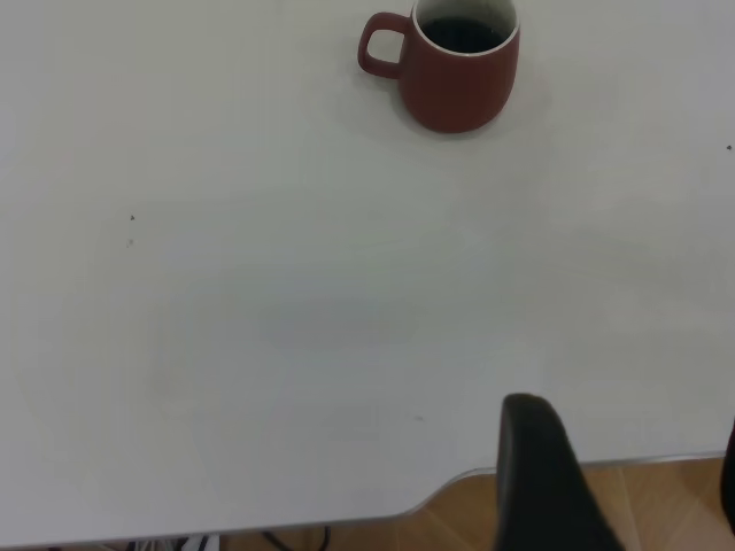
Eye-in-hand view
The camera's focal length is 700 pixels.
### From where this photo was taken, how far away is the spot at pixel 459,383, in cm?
49.0cm

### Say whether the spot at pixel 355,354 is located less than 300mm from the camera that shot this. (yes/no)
No

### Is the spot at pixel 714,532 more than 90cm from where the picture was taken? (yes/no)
Yes

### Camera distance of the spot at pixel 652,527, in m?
1.373m

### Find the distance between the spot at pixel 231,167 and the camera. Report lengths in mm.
567mm

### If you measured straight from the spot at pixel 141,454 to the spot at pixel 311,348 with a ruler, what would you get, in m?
0.132m

